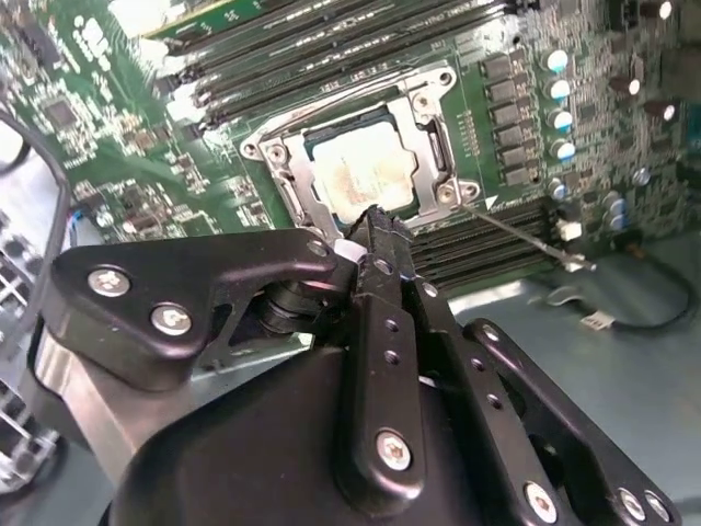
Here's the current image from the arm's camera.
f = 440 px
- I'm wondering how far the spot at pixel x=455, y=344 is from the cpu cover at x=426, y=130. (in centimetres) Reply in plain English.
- Looks like 13.0 cm.
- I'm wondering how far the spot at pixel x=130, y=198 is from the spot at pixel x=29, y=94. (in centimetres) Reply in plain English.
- Roughly 6.0 cm.
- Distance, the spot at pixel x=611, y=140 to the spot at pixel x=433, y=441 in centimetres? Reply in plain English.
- Estimated: 19.0 cm.
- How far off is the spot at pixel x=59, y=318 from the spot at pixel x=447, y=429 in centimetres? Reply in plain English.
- It comes to 6.8 cm.
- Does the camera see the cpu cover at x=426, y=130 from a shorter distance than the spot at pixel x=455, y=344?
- No.
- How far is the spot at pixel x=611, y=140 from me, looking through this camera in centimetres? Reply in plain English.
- That's 20.3 cm.
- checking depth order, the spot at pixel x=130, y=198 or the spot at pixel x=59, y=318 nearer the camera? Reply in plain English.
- I'd say the spot at pixel x=59, y=318.
